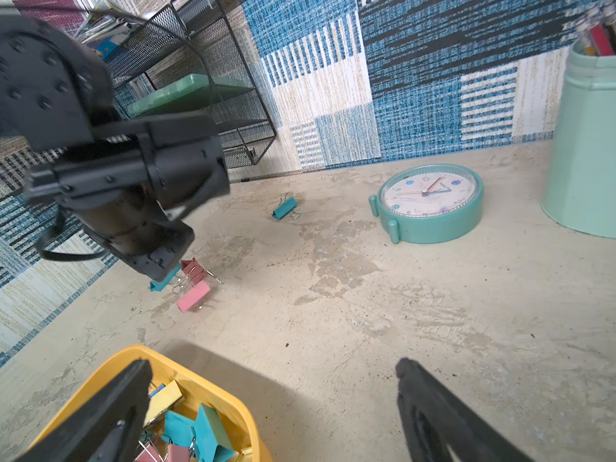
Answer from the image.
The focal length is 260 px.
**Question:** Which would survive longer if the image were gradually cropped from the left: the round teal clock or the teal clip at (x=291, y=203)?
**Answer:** the round teal clock

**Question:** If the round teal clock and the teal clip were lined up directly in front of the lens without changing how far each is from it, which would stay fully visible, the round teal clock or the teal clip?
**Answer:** the round teal clock

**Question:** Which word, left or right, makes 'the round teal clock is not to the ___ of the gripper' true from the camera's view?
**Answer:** left

